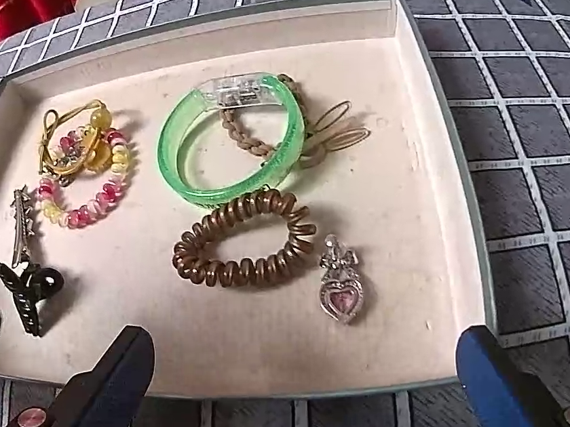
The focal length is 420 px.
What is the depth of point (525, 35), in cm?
23.7
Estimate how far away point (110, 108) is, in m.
0.245
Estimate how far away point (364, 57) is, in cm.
23.6
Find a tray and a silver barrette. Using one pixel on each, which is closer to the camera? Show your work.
Tray: at (395, 195), depth ~ 18.8 cm
Silver barrette: at (342, 287), depth ~ 16.6 cm
Depths: 16.6 < 18.8
Closer to the camera: silver barrette
